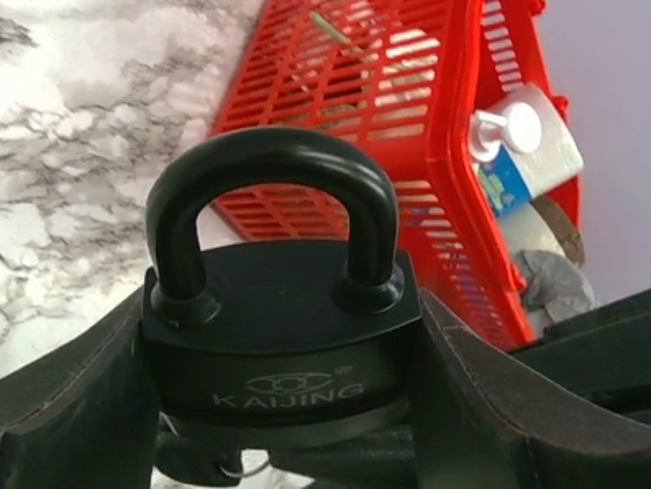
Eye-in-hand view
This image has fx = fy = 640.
The camera is separated from point (38, 197) by 399 millimeters.
In this image, the depth of point (81, 389) is roughly 88 millimeters.
Looking through the camera, point (314, 329) is about 116 millimeters away.
In the comparison between point (276, 332) and point (646, 350), the closer to the camera is point (276, 332).
The z-distance from the camera to point (364, 215) is 102 millimeters.
Point (484, 401) lies at roughly 82 millimeters from the camera.
The 3D distance between point (81, 389) and point (364, 215) comes to 49 millimeters.
